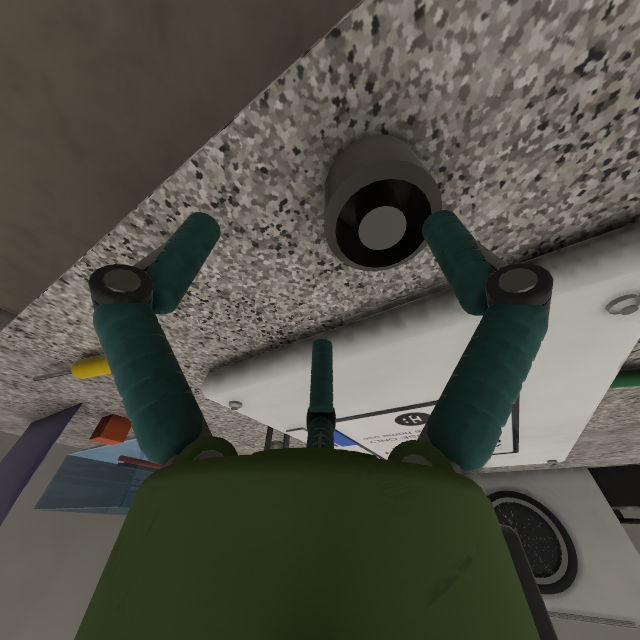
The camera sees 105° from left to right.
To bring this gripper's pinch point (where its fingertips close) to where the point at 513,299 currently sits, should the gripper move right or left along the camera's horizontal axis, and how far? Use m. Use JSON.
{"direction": "right", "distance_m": 0.048}

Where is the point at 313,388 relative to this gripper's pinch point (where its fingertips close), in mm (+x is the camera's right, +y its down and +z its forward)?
(-4, 63, 17)

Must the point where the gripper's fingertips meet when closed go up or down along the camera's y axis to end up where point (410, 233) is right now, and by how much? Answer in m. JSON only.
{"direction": "up", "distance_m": 0.037}

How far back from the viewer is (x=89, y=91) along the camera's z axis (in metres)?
0.704

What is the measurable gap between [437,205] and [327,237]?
0.065m

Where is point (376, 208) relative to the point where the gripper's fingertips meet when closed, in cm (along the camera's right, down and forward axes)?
(3.1, -4.0, 0.9)

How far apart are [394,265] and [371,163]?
0.215 feet

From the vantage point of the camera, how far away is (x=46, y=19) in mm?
605

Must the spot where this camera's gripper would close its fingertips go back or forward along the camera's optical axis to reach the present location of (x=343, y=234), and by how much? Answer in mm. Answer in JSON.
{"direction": "forward", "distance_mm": 50}

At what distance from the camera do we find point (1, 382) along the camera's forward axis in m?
0.444

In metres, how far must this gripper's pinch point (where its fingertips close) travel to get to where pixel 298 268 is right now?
0.115

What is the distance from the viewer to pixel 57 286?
26.2 cm

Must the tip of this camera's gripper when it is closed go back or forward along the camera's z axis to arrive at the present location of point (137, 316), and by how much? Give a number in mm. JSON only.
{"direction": "back", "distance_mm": 63}

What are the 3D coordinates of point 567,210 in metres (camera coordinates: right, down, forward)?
(0.192, -0.085, 0.190)

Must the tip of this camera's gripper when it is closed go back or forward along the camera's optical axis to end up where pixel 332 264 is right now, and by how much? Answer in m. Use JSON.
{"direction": "forward", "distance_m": 0.105}

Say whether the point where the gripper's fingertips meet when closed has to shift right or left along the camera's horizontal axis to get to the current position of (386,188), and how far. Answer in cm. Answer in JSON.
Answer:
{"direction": "right", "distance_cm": 4.1}

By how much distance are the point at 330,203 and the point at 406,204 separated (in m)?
0.077

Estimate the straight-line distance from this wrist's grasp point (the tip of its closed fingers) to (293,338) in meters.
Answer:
0.204

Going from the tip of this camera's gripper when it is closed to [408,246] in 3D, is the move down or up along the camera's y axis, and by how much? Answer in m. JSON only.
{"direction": "up", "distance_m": 0.027}

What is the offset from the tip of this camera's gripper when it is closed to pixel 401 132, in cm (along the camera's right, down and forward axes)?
(5.1, -9.6, 2.7)
